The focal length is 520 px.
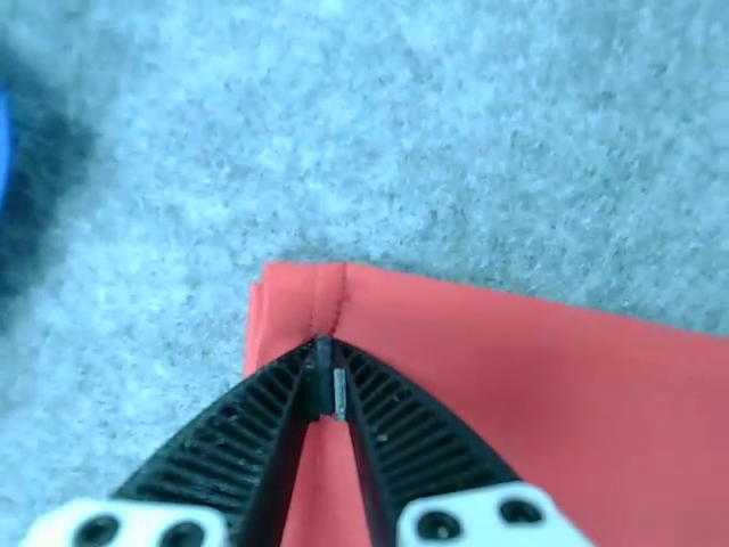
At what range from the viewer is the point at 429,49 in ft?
0.37

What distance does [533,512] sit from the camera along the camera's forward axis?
75mm

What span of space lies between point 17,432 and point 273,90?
0.10 meters

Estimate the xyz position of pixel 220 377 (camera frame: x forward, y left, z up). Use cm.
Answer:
(12.6, 3.2, -2.7)

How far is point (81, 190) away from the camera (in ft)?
0.38

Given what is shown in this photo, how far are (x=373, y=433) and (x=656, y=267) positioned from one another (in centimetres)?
8.5

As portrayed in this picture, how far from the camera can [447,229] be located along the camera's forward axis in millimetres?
122

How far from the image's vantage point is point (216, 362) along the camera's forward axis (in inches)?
4.95

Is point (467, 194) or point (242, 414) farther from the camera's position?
point (467, 194)

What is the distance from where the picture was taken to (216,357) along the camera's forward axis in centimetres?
12.5

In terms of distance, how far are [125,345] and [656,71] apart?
13.8cm

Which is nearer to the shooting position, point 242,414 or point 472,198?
point 242,414

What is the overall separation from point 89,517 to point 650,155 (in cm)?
13.2

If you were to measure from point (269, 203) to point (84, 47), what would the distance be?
4.9 cm

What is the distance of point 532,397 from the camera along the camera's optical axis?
0.13 m

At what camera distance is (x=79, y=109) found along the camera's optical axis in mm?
111

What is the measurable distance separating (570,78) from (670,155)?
0.03 m

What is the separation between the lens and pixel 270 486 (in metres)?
0.09

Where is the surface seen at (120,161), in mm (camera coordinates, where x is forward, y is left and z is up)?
(114, 51, 23)

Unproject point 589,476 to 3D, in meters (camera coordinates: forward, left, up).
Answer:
(0.135, -0.062, -0.055)

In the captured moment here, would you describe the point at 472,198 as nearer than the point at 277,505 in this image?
No
